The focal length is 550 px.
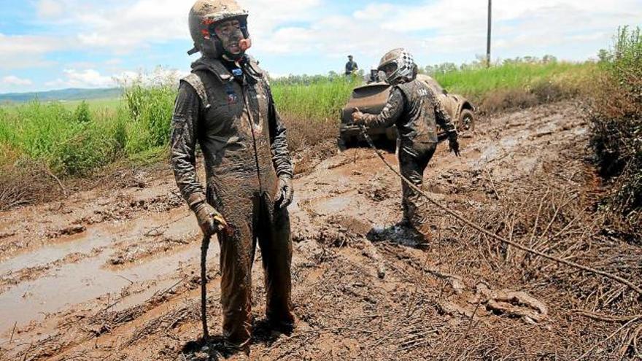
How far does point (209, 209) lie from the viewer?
316 centimetres

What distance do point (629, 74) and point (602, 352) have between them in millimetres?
4629

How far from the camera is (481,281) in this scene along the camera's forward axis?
4668 mm

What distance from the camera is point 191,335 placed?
4.02 m

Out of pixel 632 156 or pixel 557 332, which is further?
pixel 632 156

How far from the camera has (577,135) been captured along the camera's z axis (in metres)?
11.2

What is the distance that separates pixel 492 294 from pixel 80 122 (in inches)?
342

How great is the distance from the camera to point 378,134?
10.8 meters

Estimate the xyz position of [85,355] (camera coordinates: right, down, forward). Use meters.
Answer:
(-1.65, 1.23, 3.87)

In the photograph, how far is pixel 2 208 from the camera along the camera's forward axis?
7539mm

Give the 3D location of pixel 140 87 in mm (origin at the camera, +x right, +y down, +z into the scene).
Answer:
(-3752, -1940, 11461)

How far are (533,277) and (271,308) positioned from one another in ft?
7.41

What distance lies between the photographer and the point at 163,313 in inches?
175

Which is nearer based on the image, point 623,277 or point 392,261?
point 623,277

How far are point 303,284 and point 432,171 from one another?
15.7ft

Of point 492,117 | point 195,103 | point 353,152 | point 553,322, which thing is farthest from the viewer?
point 492,117

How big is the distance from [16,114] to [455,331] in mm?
10108

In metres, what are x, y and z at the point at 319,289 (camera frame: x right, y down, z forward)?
(-0.01, 0.92, 4.61)

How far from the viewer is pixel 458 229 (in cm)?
566

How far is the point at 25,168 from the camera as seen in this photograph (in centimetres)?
829

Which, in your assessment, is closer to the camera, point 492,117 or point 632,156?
point 632,156

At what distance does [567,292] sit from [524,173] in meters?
4.36

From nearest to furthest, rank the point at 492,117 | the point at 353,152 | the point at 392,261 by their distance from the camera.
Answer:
the point at 392,261 < the point at 353,152 < the point at 492,117
